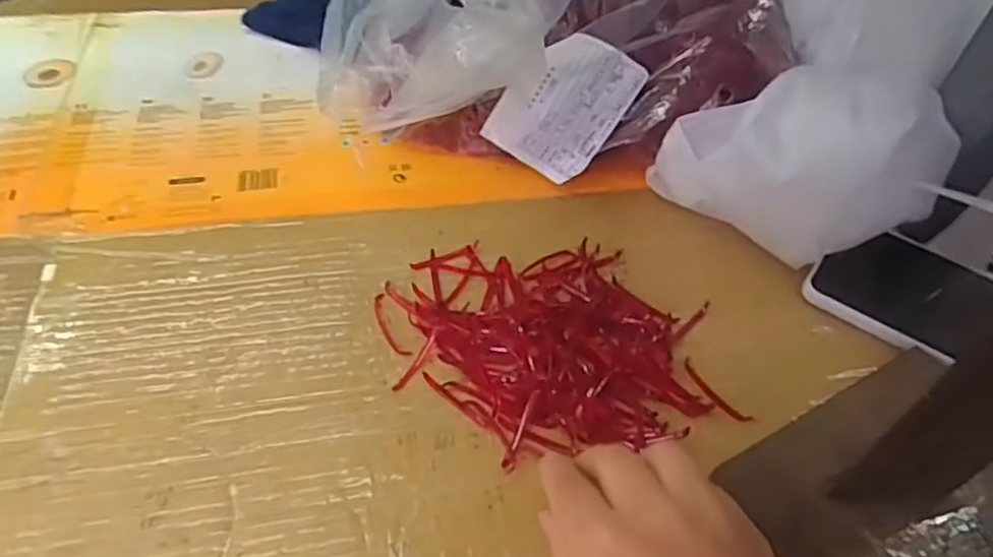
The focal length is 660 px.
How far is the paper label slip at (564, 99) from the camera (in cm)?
43.1
